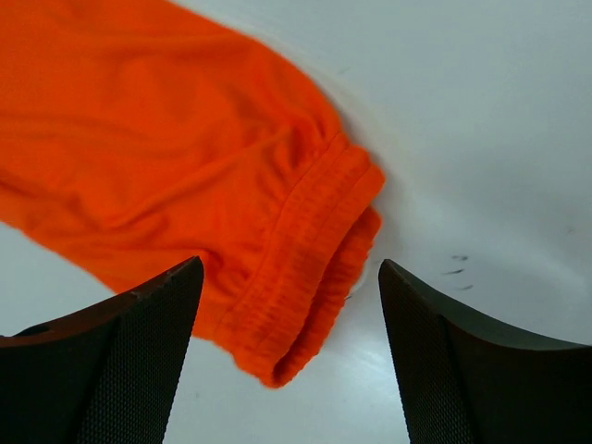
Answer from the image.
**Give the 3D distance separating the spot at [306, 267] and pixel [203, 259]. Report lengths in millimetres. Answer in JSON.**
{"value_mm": 83}

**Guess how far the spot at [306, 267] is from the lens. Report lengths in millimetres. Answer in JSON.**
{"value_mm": 234}

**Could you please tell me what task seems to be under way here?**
Handling or folding a garment

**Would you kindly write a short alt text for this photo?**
A gripper's two dark fingers reach toward a bright piece of fabric on a pale surface.

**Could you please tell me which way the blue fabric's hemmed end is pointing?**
The fabric is actually orange; its hemmed end points to the lower right.

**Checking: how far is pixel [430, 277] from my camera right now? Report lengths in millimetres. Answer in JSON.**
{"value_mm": 264}

